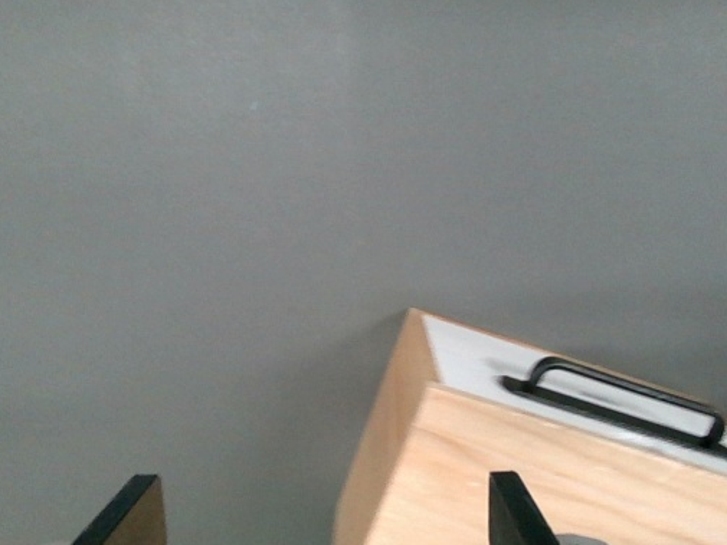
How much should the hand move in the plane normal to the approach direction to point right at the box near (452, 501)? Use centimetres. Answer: 7.5 centimetres to the right / 10.7 centimetres down.
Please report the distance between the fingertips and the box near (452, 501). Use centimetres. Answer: 26.7 centimetres.
